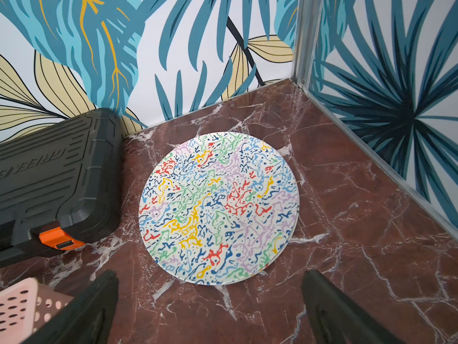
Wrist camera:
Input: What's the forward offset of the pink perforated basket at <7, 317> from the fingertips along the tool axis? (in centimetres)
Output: 7.0
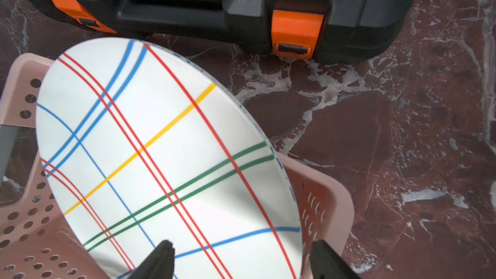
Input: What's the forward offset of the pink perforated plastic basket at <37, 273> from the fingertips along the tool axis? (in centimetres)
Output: 6.1
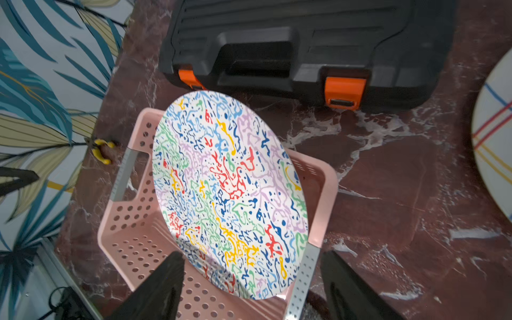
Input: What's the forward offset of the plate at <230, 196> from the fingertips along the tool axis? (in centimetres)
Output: 11.6
